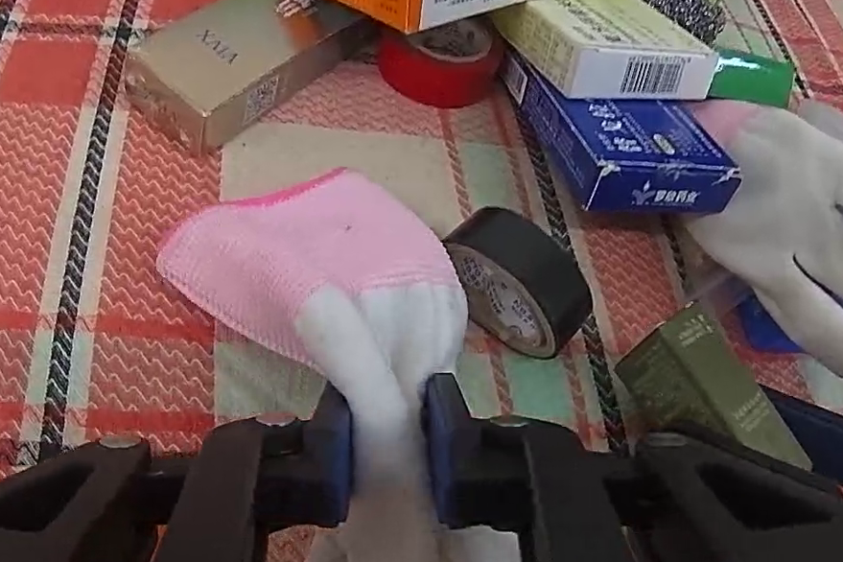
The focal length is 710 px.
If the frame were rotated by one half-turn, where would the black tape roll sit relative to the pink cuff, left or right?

left

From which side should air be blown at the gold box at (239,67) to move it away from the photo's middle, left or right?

right

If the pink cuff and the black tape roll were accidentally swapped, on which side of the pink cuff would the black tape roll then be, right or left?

left

